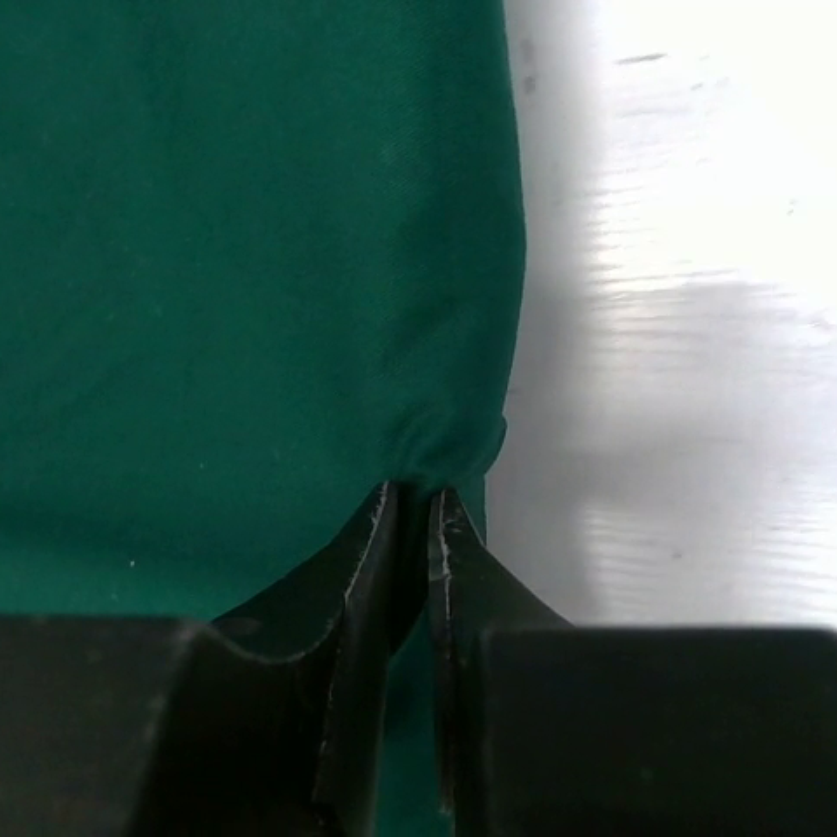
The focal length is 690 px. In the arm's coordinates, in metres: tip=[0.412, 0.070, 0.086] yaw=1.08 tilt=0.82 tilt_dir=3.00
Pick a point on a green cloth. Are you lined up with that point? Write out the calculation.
Green cloth: at (206, 248)
Going straight down, the gripper lands at: (424, 500)
Offset right in the image ≈ -0.091 m
Offset up in the image ≈ 0.064 m
Image right, in the arm's axes = (cos(yaw), sin(yaw)) = (cos(1.08), sin(1.08)) = (0.471, 0.882)
Image up, in the arm's axes = (-sin(yaw), cos(yaw)) = (-0.882, 0.471)
Move = offset right × image right + offset up × image up = -0.091 × (0.471, 0.882) + 0.064 × (-0.882, 0.471) = (-0.099, -0.050) m
Target = tip + move = (0.412, 0.070) + (-0.099, -0.050) = (0.313, 0.020) m
Length of the move = √((-0.099)² + (-0.050)²) = 0.111 m
Lined up (within 0.02 m)? 0.111 ≥ 0.02, so no
